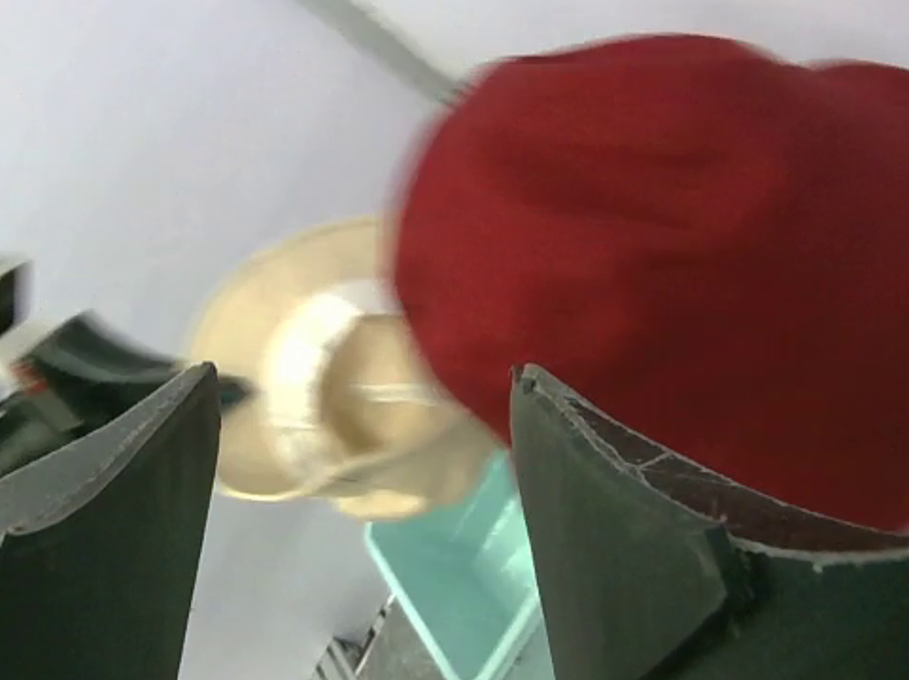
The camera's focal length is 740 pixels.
To get to the dark red hat located at <719, 233>, what vertical direction in the photo does the cream-beige hat located at <348, 422> need to move in?
Up.
On which side of the cream-beige hat located at <348, 422> do the gripper's jaws appear in the photo, left or right?
Right.
From the camera's view, to reach the cream-beige hat located at <348, 422>, which way must the dark red hat located at <719, 233> travel horizontally?
Left.
quick depth q: does the cream-beige hat located at <348, 422> need to go farther from the cam or closer to the cam to get to the dark red hat located at <719, 233>?
Closer.
